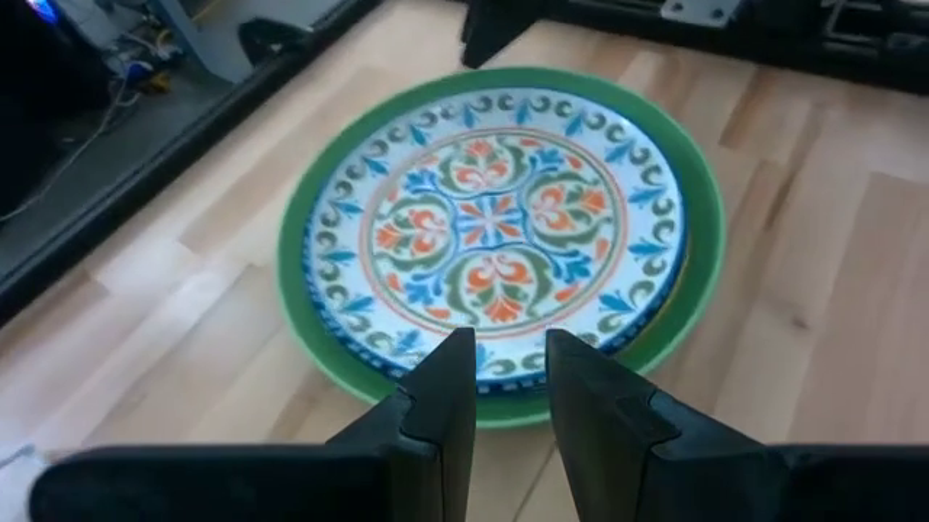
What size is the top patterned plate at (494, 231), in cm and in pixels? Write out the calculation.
True size ≈ 20.1 cm
Edges: (303, 252), (684, 228)
Size in the image = sqrt((684 - 303)^2 + (252 - 228)^2) = 382 px
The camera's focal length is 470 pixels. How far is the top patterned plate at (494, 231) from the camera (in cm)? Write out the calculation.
Depth = focal length * true size / size in the image = 470 * 20.1 / 382 = 24.7 cm
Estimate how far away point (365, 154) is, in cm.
30.0
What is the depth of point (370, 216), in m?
0.28
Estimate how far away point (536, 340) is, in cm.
22.0
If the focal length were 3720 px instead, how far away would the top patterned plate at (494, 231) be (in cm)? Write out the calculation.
Depth = focal length * true size / size in the image = 3720 * 20.1 / 382 = 195.7 cm
